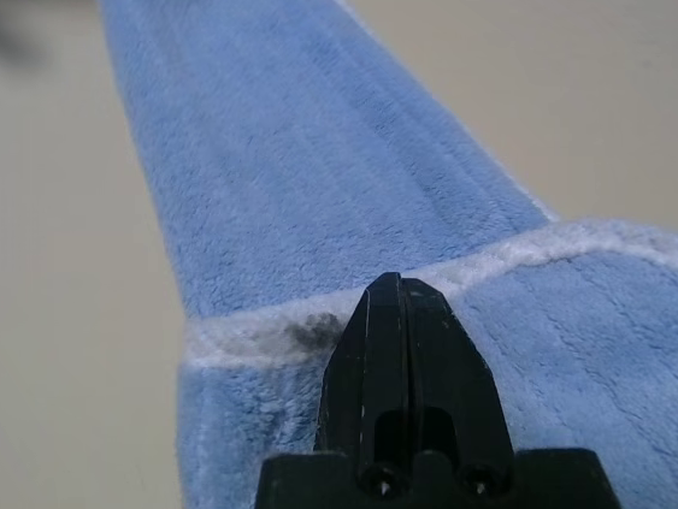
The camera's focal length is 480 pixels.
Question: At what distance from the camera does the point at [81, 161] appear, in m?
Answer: Approx. 0.181 m.

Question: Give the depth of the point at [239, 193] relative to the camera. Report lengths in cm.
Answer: Approx. 16.2 cm.

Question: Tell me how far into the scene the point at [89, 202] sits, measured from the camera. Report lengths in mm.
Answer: Approx. 169 mm.

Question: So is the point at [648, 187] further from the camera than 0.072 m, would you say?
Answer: Yes.

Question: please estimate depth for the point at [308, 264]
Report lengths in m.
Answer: Approx. 0.145 m.

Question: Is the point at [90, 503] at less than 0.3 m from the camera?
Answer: Yes.

